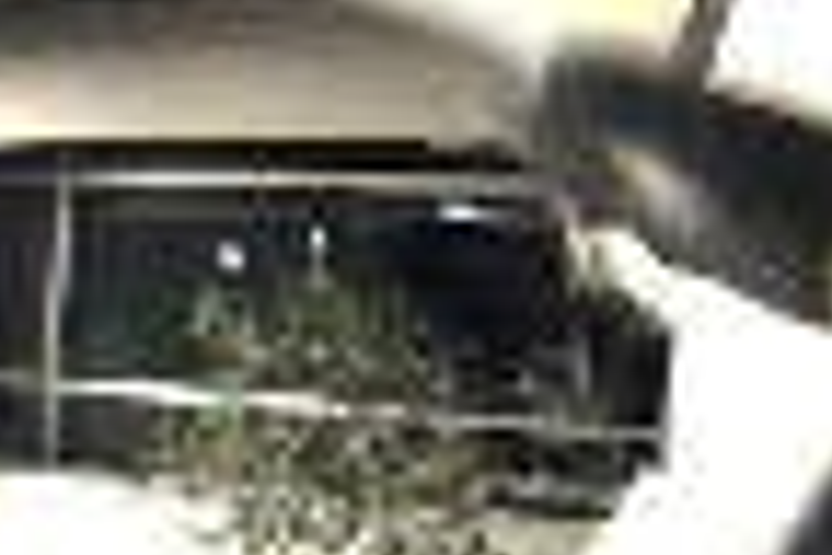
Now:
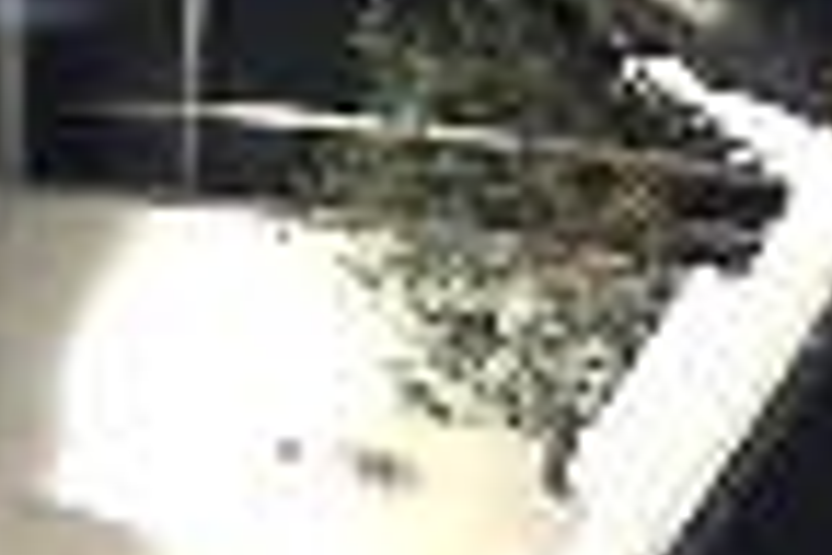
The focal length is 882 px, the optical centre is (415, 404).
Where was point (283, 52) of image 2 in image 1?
[135, 332]
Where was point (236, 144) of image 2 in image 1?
[93, 417]
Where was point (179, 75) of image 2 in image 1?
[40, 351]
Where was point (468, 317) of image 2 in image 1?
out of view
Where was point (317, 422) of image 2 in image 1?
out of view
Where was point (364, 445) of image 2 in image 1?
out of view
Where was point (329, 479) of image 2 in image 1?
out of view
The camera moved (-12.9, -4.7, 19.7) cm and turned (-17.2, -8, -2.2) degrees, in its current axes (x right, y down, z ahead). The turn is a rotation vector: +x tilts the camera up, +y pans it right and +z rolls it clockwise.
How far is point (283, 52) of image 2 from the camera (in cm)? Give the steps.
In image 1: (135, 332)
Lens distortion: too large to triangulate
Depth by eye ≈ 349.3 cm
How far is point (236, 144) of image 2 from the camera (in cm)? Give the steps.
In image 1: (93, 417)
Lens distortion: too large to triangulate
Depth by eye ≈ 357.6 cm
